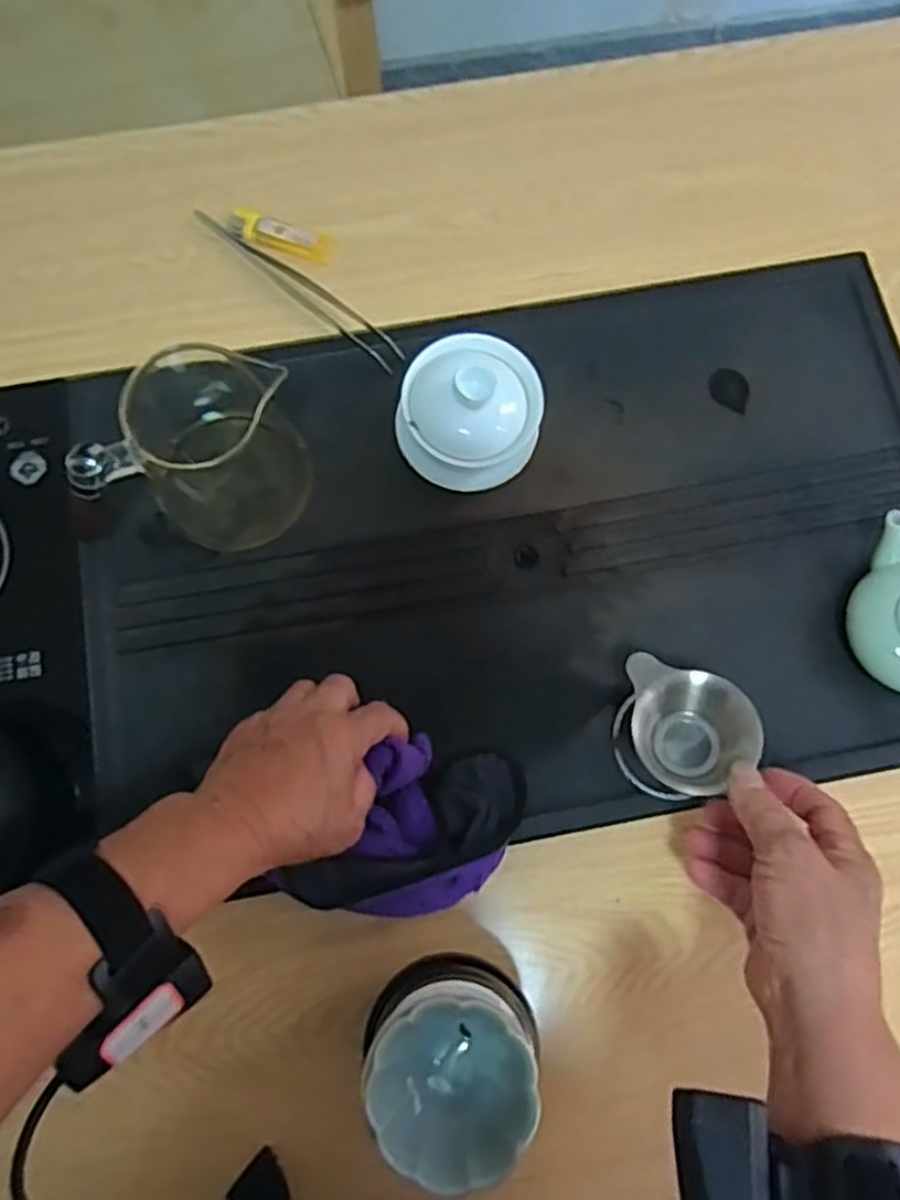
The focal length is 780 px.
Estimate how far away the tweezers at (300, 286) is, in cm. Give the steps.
Opposite edges: (198, 209), (394, 369)
True span across the line of sight ≈ 18.5 cm
Apparent span = √((394 - 198)² + (369 - 209)²) = 253 px
Distance = focal length · true span / apparent span = 780 · 18.5 / 253 = 57.0 cm
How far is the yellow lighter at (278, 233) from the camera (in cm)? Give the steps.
Opposite edges: (227, 219), (330, 254)
True span across the line of sight ≈ 8.1 cm
Apparent span = √((330 - 227)² + (254 - 219)²) = 109 px
Distance = focal length · true span / apparent span = 780 · 8.1 / 109 = 58.0 cm
